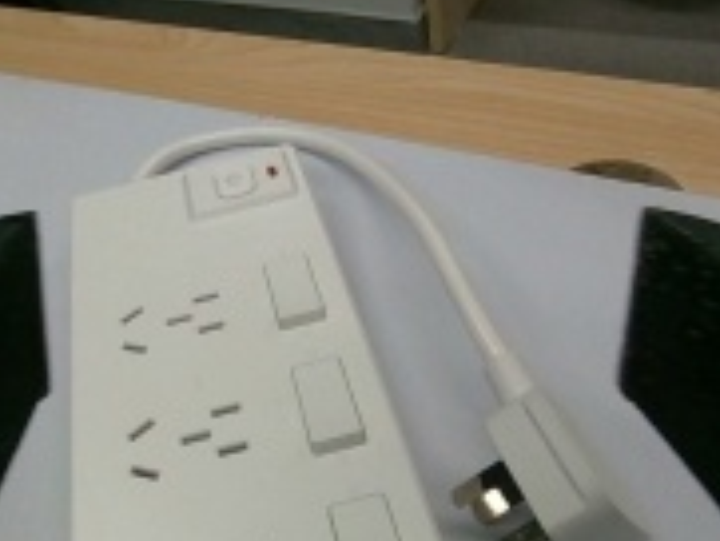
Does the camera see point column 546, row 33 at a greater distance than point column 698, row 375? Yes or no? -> Yes.
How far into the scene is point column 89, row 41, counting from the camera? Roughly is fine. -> About 0.49 m.
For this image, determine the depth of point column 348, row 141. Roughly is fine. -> About 0.35 m.
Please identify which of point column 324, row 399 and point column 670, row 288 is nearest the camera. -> Point column 670, row 288.
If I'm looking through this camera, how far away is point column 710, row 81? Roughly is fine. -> About 1.42 m.
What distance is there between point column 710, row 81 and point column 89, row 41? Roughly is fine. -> About 1.18 m.
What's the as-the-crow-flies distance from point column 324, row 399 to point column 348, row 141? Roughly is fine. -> About 0.15 m.
